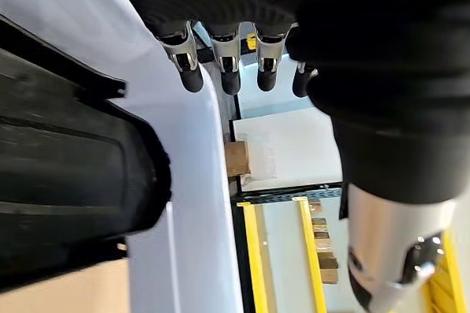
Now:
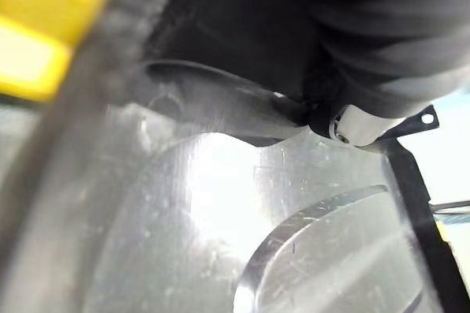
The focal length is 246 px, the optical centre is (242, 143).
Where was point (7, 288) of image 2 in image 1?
out of view
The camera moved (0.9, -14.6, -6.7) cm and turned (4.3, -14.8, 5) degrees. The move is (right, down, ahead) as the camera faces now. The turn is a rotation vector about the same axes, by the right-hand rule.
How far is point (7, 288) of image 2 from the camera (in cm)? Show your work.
Same point in image 1: out of view, so can't triangulate
Depth by eye ~ 10.8 cm
